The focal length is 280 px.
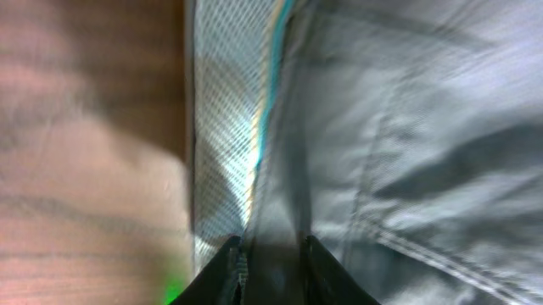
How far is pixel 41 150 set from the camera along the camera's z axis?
0.08 metres

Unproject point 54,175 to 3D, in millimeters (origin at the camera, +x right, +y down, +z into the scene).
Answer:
(-72, 8, 90)

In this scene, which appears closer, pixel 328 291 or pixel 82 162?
pixel 328 291

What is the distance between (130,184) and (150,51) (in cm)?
4.9

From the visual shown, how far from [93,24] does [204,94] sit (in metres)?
0.03

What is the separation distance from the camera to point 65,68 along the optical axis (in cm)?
7.2

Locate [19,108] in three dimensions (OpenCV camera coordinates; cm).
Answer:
(-7.1, -1.2, 7.6)

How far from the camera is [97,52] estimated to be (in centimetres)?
7.1

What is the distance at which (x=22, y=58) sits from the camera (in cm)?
6.9

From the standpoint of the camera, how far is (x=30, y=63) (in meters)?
0.07

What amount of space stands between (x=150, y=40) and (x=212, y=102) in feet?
0.08

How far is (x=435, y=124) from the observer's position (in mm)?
110

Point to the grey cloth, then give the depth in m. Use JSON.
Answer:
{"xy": [407, 126], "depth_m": 0.109}

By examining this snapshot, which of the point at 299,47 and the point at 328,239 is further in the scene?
the point at 328,239

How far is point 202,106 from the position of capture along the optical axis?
84 millimetres

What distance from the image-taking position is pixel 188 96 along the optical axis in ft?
0.27

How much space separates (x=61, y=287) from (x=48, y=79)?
10.2 centimetres
